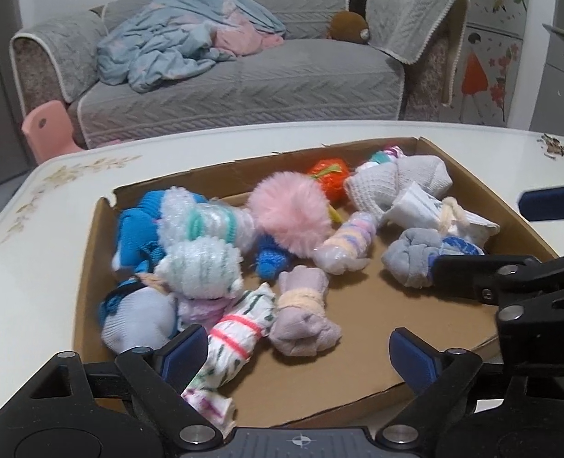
Q: Work out how far the surface at (x=317, y=88) is from the camera's viewpoint. Give it in mm.
A: Approximately 1093 millimetres
Q: is the surface at (x=401, y=230) further away than 630 millimetres from cam
Yes or no?
A: No
Q: which of the surface at (x=479, y=118) and the surface at (x=515, y=324) does the camera see from farther away
A: The surface at (x=479, y=118)
Q: Depth to the surface at (x=187, y=97), please. Give it in mm.
A: Approximately 1062 millimetres
Q: Could you check which is nearer to the camera, the surface at (x=131, y=287) or the surface at (x=190, y=420)?
A: The surface at (x=190, y=420)
Q: The surface at (x=515, y=324) is how far from the surface at (x=479, y=118) in mm?
A: Approximately 1735 millimetres
Q: Estimate, in the real 3D scene, the distance from the surface at (x=187, y=97) to the surface at (x=131, y=287). Give it in mm.
A: Approximately 1010 millimetres
